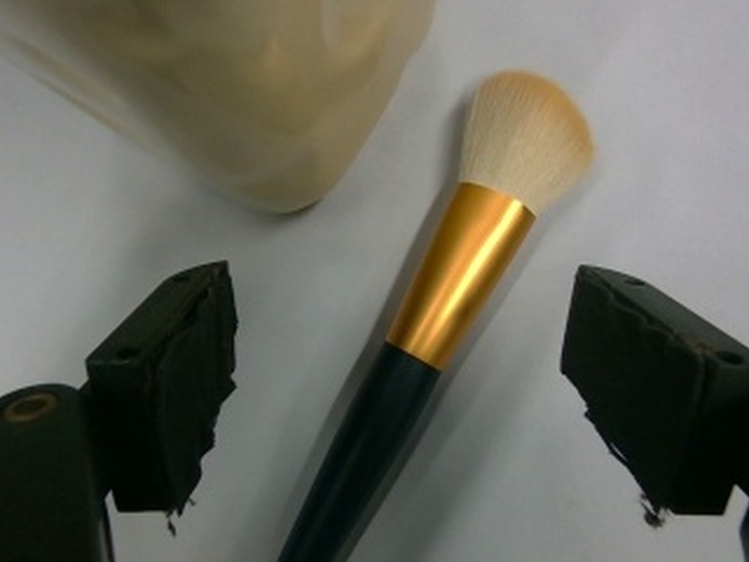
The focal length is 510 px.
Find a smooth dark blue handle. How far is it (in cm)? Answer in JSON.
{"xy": [389, 403], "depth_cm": 12.4}
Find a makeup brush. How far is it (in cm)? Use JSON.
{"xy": [527, 136], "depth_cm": 12.1}
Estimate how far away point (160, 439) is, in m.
0.07
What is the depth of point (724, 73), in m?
0.14
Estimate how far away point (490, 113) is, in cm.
12.6
